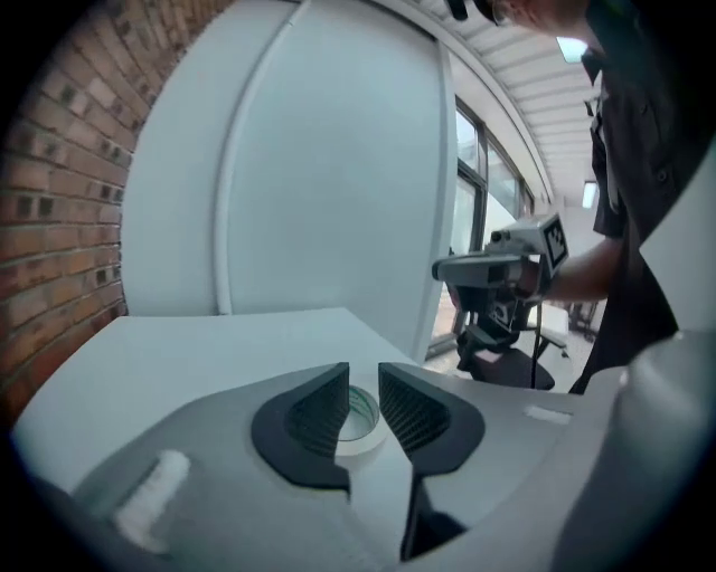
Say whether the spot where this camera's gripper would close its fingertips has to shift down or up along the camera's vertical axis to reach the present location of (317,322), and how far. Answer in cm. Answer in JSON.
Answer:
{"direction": "down", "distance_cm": 7.5}

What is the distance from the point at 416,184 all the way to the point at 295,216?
55.2cm

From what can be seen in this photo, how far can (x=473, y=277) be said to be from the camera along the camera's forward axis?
0.526ft

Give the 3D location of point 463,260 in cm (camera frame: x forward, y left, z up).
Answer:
(16.3, -11.1, 2.1)

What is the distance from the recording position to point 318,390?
0.247 feet

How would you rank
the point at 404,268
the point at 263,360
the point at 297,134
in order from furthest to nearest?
the point at 404,268, the point at 297,134, the point at 263,360

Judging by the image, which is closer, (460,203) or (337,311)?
(337,311)

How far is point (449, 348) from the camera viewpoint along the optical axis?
1.572 metres

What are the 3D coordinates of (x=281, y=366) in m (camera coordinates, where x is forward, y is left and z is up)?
(0.292, 0.152, -0.169)

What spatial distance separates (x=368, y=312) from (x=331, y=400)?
64.5 cm

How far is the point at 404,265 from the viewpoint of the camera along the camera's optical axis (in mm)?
757

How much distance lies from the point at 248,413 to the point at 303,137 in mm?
685

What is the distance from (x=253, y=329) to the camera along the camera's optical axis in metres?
0.406

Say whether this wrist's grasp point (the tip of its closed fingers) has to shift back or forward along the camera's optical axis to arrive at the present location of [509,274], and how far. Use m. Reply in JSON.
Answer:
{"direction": "forward", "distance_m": 0.043}

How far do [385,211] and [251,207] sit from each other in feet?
1.596

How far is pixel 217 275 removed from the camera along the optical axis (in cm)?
41.8

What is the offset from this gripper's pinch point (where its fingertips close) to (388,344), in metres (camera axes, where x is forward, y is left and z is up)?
(0.309, -0.068, -0.113)

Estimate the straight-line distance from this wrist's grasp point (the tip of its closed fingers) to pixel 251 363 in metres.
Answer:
0.303

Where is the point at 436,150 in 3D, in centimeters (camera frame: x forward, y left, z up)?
(70.7, -40.3, 68.1)

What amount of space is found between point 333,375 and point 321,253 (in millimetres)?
523

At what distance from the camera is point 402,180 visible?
65.4cm

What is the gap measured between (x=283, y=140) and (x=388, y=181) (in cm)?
42.0

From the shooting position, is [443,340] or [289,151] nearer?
[289,151]

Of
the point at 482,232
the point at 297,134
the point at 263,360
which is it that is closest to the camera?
the point at 263,360

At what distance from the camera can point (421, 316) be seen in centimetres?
88.5

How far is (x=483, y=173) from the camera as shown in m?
1.339

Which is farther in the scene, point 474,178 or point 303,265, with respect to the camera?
point 474,178
